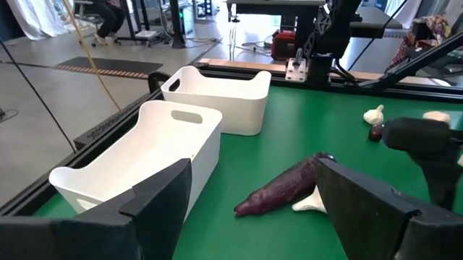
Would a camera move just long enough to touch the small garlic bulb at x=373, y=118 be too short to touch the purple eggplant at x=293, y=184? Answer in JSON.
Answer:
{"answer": "no"}
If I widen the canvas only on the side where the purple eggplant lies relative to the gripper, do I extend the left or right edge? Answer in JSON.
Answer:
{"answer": "right"}
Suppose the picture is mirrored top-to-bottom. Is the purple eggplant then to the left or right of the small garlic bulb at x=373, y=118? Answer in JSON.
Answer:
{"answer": "left"}
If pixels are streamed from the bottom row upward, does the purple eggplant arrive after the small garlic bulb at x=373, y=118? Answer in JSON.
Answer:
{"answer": "no"}
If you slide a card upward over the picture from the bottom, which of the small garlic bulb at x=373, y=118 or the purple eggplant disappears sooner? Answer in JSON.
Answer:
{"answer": "the purple eggplant"}
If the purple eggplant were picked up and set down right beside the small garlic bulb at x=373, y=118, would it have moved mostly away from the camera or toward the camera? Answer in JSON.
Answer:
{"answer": "away from the camera"}
